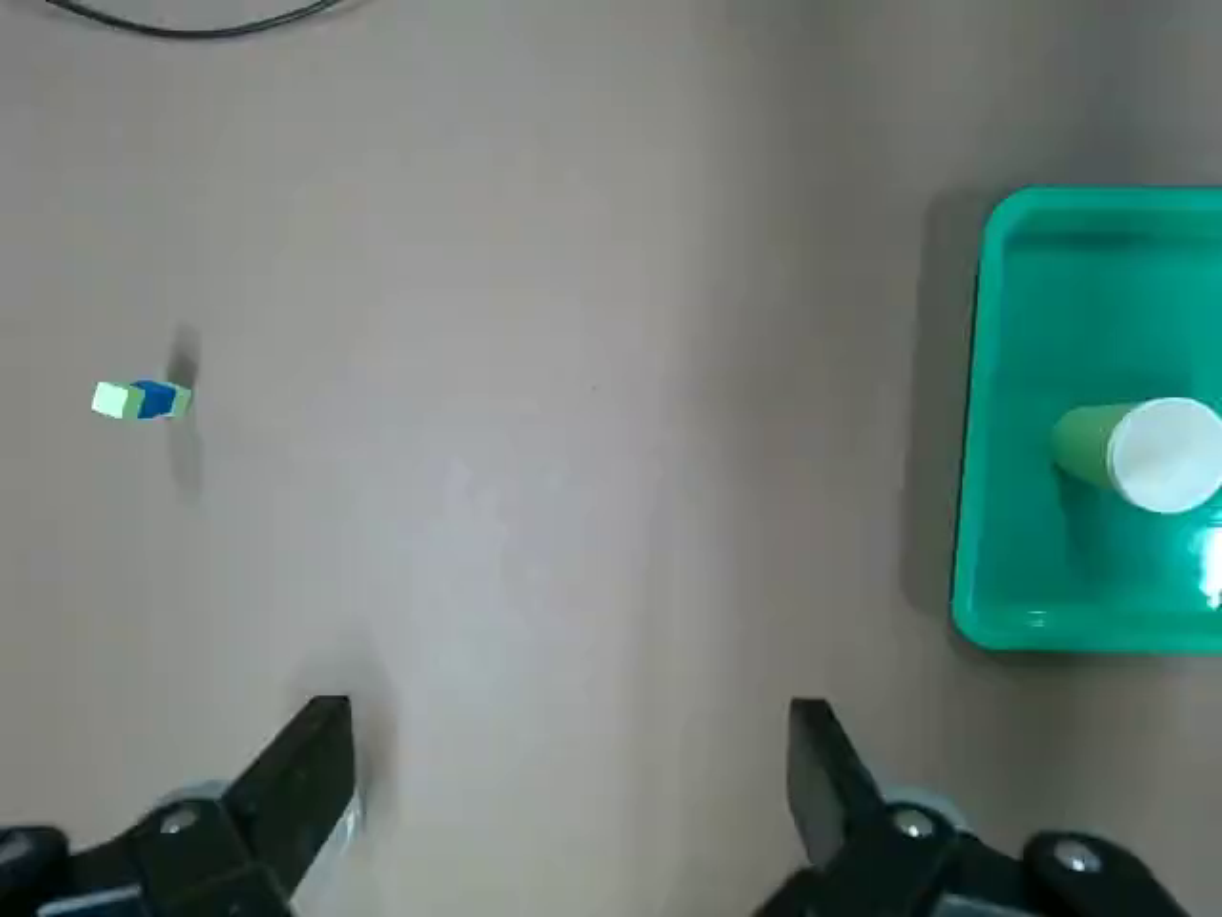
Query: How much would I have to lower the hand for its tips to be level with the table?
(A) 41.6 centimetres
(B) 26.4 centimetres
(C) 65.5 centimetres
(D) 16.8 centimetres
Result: (A) 41.6 centimetres
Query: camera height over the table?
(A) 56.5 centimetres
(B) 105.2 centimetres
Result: (A) 56.5 centimetres
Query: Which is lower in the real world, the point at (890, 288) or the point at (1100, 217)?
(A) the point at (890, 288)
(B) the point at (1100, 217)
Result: (A) the point at (890, 288)
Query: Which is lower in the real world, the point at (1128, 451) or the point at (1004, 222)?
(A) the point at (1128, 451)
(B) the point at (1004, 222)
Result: (B) the point at (1004, 222)
